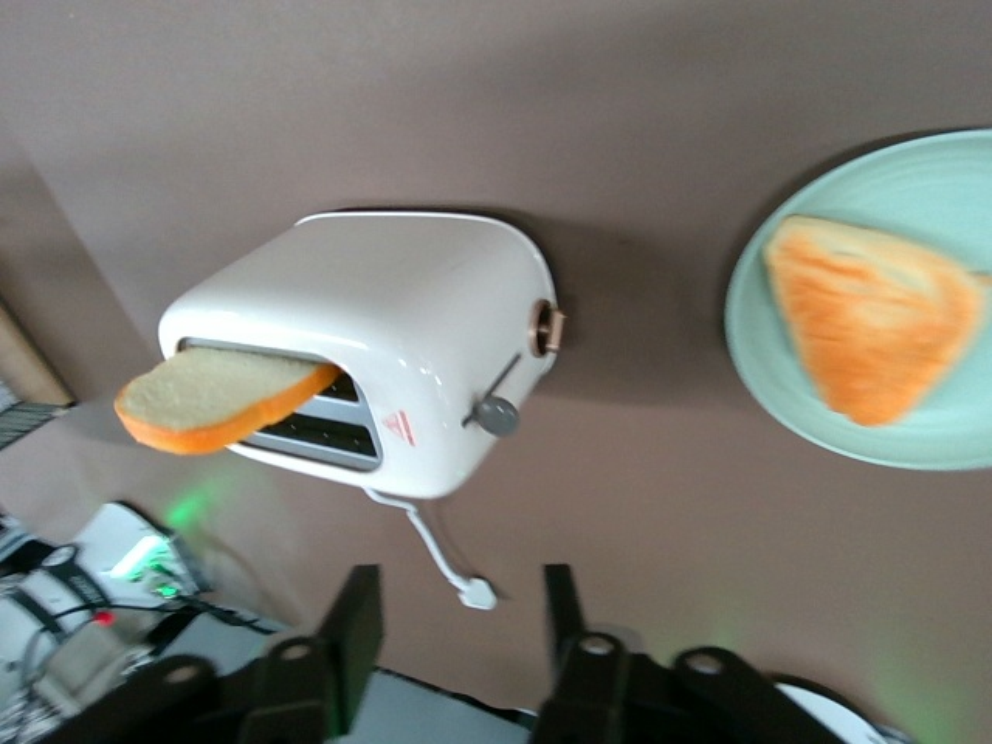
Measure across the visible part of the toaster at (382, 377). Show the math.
True size ≈ 20.4 cm
Edge pixels: (317, 477), (486, 219)
Size in pixels = √((486 − 317)² + (477 − 219)²) = 308 px
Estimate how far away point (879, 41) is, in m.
0.277
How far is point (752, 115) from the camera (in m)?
0.316
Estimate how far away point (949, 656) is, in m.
0.458
